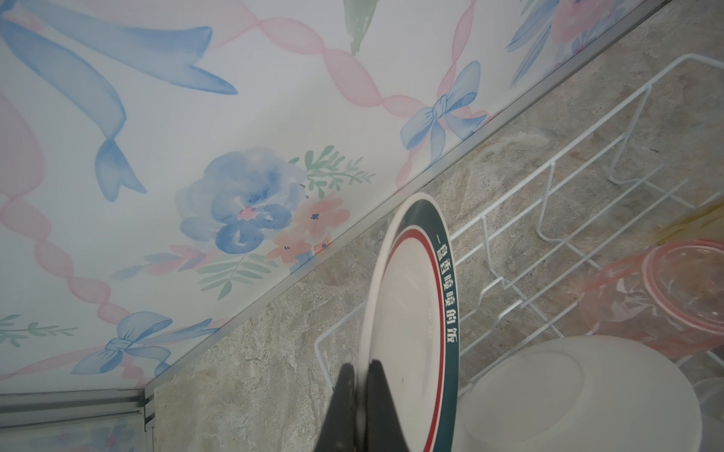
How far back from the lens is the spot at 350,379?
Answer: About 8.3 cm
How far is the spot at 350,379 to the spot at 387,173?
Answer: About 35.4 cm
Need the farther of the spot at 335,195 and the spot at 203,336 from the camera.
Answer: The spot at 203,336
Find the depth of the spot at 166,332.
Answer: About 39.9 cm
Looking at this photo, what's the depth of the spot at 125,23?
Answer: About 17.8 cm
